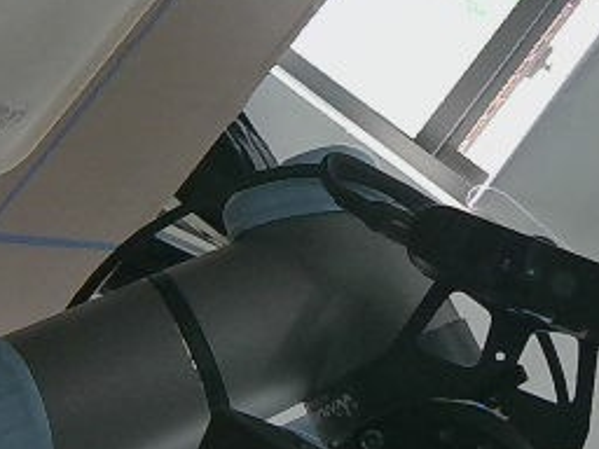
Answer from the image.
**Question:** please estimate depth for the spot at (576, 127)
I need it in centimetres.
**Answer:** 176.9 cm

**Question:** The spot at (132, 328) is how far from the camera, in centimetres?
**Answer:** 45.7 cm

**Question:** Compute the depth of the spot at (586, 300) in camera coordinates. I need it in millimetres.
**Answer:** 344 mm

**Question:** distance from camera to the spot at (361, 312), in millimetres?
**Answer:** 471 mm

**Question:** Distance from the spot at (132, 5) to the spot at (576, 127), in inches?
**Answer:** 40.7 in

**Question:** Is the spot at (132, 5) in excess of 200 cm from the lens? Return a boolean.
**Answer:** False

